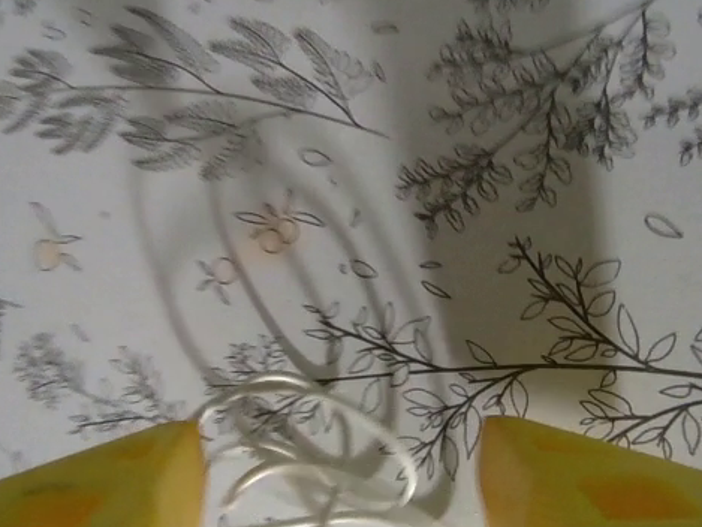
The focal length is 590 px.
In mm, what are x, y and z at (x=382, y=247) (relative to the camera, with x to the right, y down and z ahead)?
(6, -3, 109)

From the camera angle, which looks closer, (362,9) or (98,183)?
(362,9)

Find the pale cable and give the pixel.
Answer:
(301, 443)

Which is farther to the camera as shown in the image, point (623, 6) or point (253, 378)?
point (253, 378)

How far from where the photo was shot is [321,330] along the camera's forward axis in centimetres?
11.4

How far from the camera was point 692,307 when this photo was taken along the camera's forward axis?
0.297 ft

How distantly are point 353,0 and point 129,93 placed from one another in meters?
0.056

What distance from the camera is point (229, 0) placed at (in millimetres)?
118

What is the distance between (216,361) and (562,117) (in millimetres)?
82

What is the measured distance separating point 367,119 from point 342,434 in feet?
0.197

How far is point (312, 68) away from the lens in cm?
11.2

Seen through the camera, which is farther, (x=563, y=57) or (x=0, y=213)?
(x=0, y=213)

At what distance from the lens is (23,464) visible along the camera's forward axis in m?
0.147

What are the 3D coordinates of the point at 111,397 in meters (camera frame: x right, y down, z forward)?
(-0.055, 0.031, 0.135)

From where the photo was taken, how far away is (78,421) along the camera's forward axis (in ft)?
0.456

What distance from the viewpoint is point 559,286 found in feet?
0.320

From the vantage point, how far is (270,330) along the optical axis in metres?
0.118

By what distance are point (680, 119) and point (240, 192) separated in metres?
0.080
